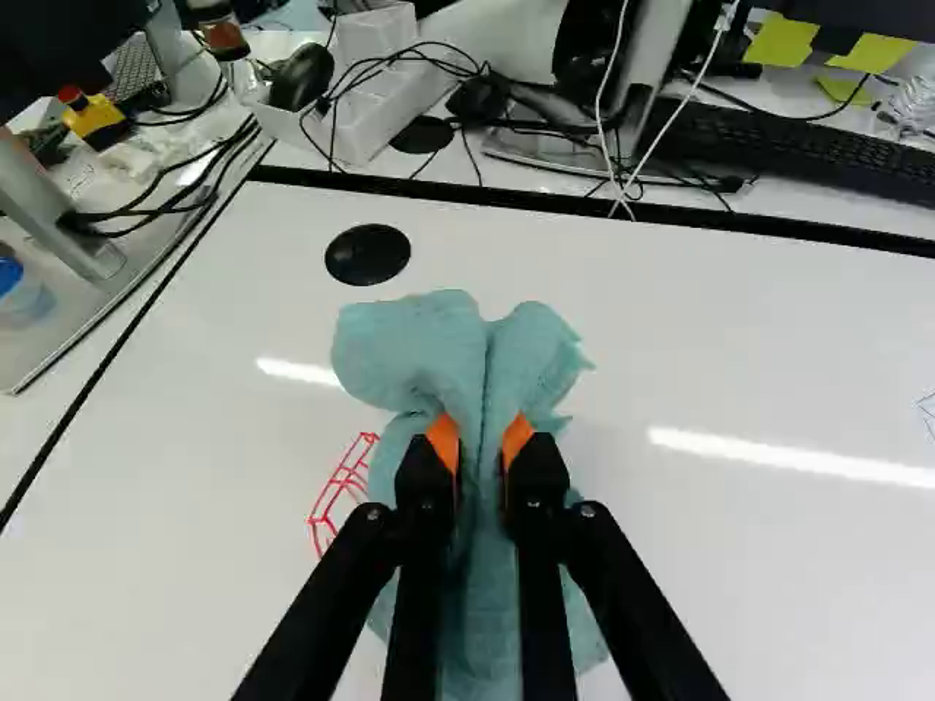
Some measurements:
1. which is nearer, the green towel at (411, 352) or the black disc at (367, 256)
The green towel, it seems.
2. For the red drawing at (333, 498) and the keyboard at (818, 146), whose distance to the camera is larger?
The keyboard, I'd say.
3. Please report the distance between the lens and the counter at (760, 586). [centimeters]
The depth is 21.8 centimeters.
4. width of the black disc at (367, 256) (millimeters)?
Close to 85 millimeters.
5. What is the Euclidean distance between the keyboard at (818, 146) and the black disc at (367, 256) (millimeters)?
Estimated: 553 millimeters.
